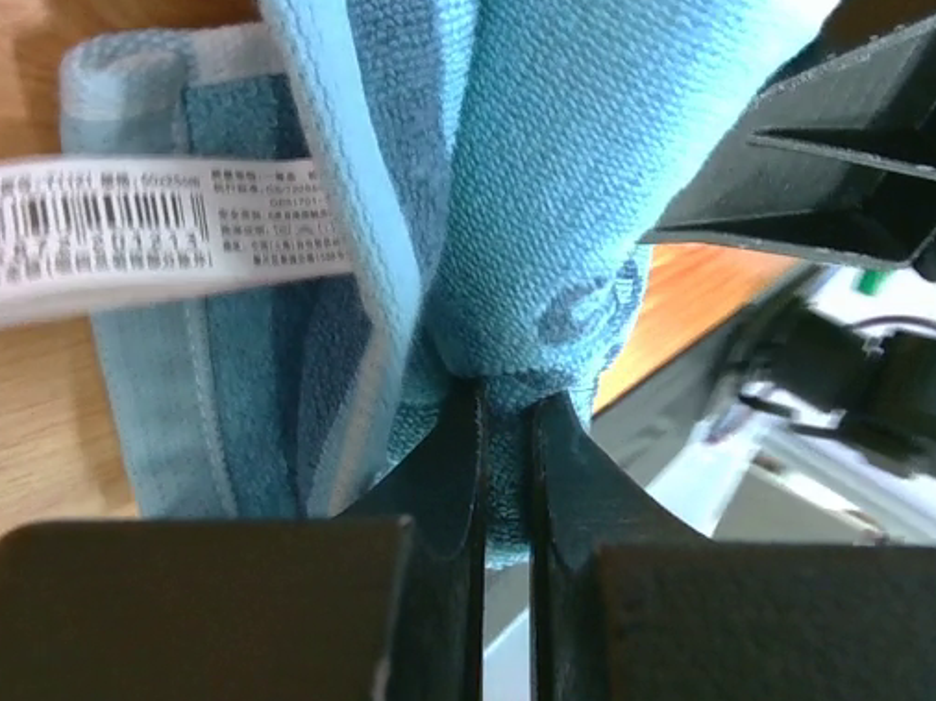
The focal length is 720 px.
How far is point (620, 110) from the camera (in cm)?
9.2
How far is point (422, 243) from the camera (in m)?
0.099
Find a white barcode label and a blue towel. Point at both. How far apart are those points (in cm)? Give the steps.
White barcode label: pixel (34, 241), depth ≈ 7.9 cm
Blue towel: pixel (515, 34), depth ≈ 9.1 cm
Difference across the image ≈ 5.9 cm
Depth difference = 9.1 − 7.9 = 1.2 cm
Distance = √(difference across the image² + depth difference²) = √(5.9² + 1.2²) = 6.0 cm
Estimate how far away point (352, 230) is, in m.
0.089
